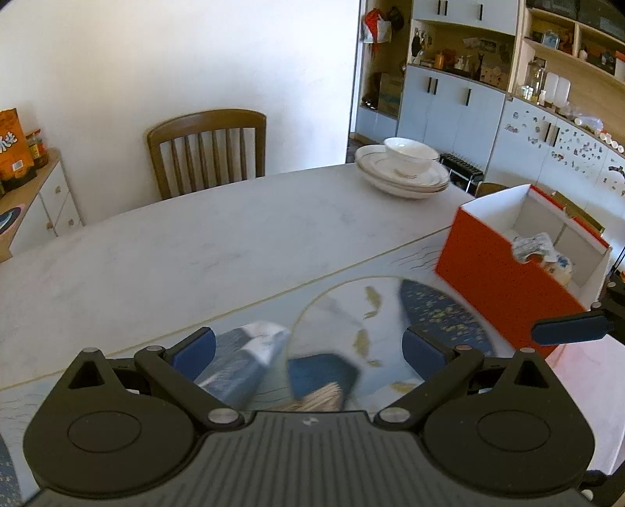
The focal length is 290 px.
Checking: how far is the surface at x=279, y=382 from the surface at x=399, y=108? Tell me briefly. Approximately 2.801 m.
Checking: how far is the surface at x=387, y=192 from the surface at x=108, y=324? Tell me briefly. Approximately 0.536 m.
Checking: how far is the surface at x=477, y=228 from the surface at x=178, y=472? Tell me briefly. Approximately 0.361 m.
